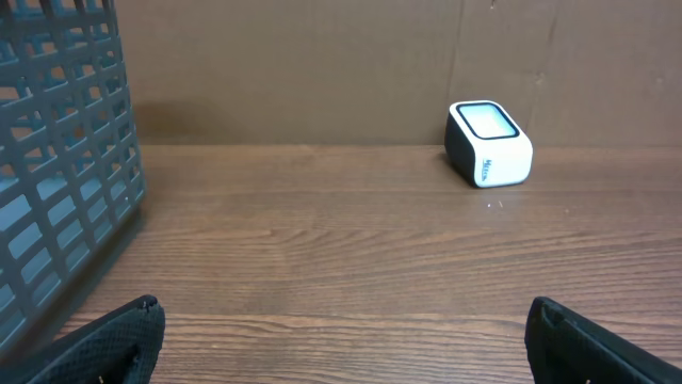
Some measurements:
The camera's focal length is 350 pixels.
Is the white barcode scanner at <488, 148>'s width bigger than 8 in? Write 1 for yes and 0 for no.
0
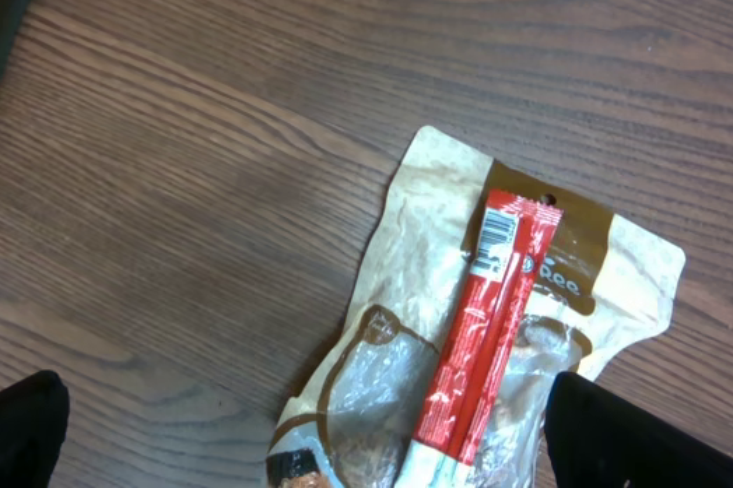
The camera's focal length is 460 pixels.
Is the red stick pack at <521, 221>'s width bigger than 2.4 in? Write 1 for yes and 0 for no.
0
